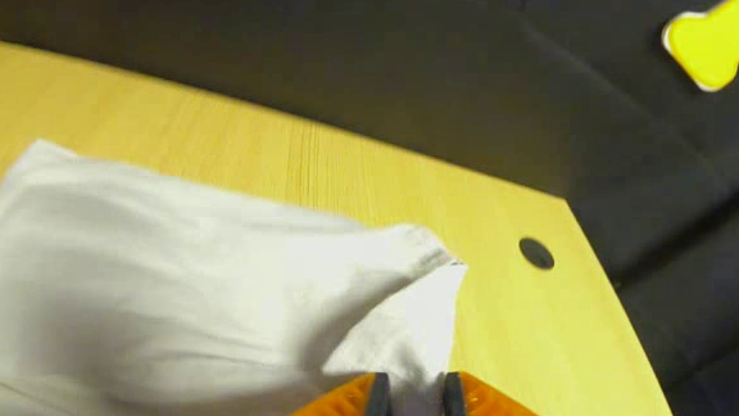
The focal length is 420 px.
Input: 20 centimetres: is the spot at pixel column 494, row 299 farther than that from the camera? True or false?
Output: true
Input: whats closer to the camera the spot at pixel column 720, row 240 or the spot at pixel column 495, row 301
Output: the spot at pixel column 495, row 301
Input: Range to the spot at pixel column 122, row 179? No need to be exact. Don't use digits.
Output: twenty-five centimetres
Input: Which of the spot at pixel column 579, row 272 and the spot at pixel column 185, row 242 is the camera farther from?
Output: the spot at pixel column 579, row 272
Input: Is the spot at pixel column 610, row 145 nearer than 100 centimetres to the camera or not? True or false?
Output: true
Input: What's the straight distance from the spot at pixel column 495, row 301 over to the spot at pixel column 720, row 240? No need to be exact. Don't use digits.
Output: fifty centimetres
Input: How far does the spot at pixel column 122, row 179 sit from the spot at pixel column 579, row 272? No need to be exact. Don't use digits.
Output: forty-nine centimetres
Input: If you stretched a string from the spot at pixel column 185, row 242 straight to the spot at pixel column 610, row 145, how long would it be? No need to be exact. Don't use digits.
Output: forty-six centimetres
